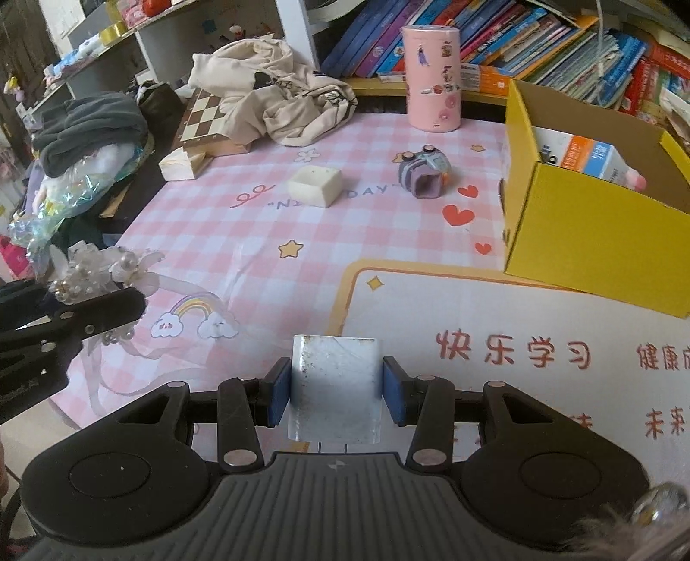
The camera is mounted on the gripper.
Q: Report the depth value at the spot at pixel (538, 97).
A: around 28.0 centimetres
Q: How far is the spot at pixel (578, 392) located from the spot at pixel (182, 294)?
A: around 38.2 centimetres
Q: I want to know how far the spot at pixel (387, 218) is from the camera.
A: around 33.2 centimetres
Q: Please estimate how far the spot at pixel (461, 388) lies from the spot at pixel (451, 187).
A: around 23.7 centimetres
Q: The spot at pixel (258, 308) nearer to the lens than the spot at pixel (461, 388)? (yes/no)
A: no
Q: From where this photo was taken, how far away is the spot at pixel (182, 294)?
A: around 31.8 centimetres
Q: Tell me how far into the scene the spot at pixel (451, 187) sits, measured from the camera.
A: around 34.8 centimetres
